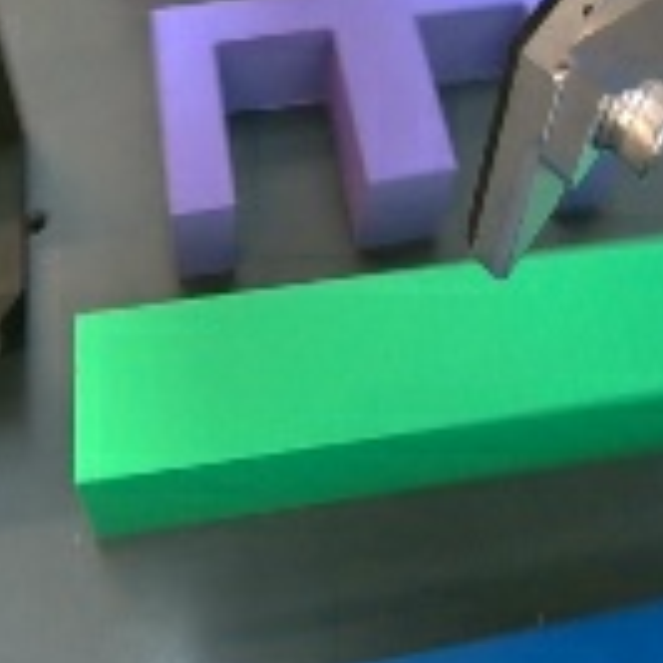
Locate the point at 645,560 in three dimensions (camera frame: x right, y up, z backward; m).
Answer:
(0.094, -0.051, -0.245)

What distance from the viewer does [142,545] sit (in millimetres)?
230

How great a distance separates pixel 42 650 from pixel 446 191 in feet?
0.530

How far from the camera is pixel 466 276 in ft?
0.756

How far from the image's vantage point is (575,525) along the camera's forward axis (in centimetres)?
24.7

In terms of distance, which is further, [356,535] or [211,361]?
[356,535]

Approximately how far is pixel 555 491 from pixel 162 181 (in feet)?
0.503

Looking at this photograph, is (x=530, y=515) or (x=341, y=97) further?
(x=341, y=97)

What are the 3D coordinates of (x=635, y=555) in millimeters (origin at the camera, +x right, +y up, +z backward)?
(91, -50, -245)

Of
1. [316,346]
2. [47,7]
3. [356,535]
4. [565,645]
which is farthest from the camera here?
[47,7]

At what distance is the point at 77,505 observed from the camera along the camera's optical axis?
0.232 meters

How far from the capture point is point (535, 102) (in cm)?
11.0

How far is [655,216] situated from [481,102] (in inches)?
2.81

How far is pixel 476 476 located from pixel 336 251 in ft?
0.240

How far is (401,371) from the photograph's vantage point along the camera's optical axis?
21.8cm

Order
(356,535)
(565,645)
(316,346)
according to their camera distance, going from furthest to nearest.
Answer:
(356,535) → (316,346) → (565,645)

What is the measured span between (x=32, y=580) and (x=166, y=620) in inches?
1.56

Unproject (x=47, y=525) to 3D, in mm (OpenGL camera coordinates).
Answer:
(-84, -43, -229)

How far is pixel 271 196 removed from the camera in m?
0.278

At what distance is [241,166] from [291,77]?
0.102 feet

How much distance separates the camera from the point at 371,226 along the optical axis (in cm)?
26.5

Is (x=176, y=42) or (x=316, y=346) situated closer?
(x=316, y=346)

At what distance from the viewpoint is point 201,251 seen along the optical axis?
0.252 meters
